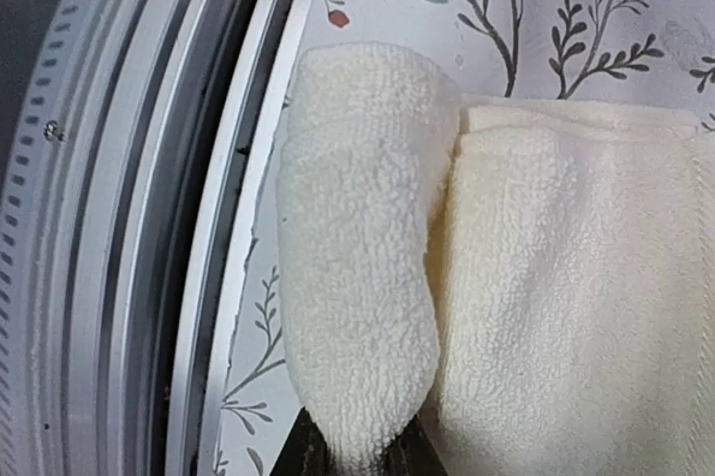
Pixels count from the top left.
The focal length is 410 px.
- the towel at x=510, y=272 L/R of the jaws: Right
- wrist frame vert delta from the gripper's centerline to the towel at x=510, y=272: Up by 1.4 inches
- gripper approach offset of the towel at x=510, y=272: 0.5 inches
